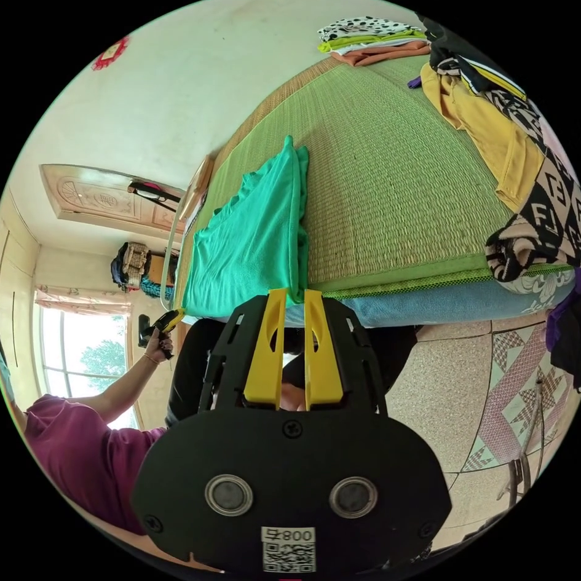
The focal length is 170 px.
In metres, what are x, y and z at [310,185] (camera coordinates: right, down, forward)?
(0.033, -0.181, 0.266)

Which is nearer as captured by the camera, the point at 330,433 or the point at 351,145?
the point at 330,433

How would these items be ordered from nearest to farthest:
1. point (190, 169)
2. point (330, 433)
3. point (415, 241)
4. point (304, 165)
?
point (330, 433) → point (415, 241) → point (304, 165) → point (190, 169)

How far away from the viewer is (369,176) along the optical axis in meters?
0.186

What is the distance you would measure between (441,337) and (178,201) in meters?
1.933

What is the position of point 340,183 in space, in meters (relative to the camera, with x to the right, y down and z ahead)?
(0.073, -0.158, 0.221)

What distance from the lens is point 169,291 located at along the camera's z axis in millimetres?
2242

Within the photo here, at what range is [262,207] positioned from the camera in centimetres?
32.4

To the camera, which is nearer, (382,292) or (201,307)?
(382,292)

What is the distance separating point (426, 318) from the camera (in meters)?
0.163

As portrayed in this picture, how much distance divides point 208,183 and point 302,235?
99.0 cm

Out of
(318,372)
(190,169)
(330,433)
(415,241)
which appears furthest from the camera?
(190,169)

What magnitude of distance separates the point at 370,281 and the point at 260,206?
0.903 ft

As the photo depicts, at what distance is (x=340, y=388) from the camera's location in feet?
0.200

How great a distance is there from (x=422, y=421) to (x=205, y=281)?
0.952 metres

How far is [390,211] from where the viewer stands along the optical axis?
0.162 m

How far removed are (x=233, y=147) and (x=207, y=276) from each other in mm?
730

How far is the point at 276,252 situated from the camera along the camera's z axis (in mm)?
243

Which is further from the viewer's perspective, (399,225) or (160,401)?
(160,401)

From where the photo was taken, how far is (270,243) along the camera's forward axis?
0.251 meters

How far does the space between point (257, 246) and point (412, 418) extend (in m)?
0.842

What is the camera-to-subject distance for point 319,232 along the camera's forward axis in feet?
0.768

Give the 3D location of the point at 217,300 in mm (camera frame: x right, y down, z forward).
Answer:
(-167, 23, 377)
